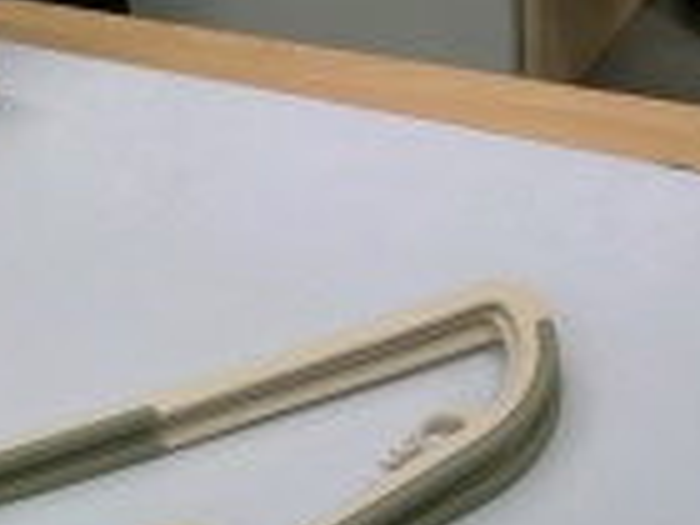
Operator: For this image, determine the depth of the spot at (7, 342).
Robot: 41.4 centimeters or so.
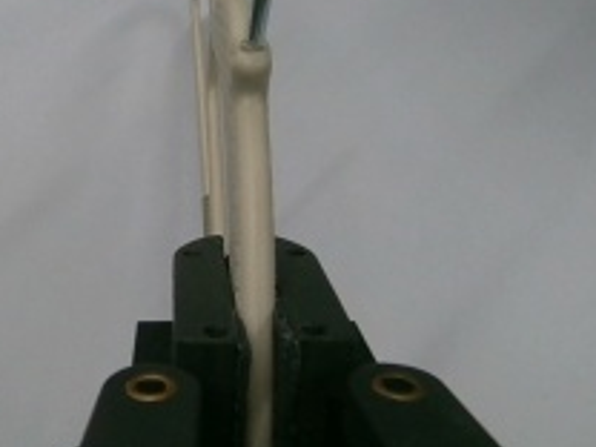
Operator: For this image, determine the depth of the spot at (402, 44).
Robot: 31.3 centimeters or so.
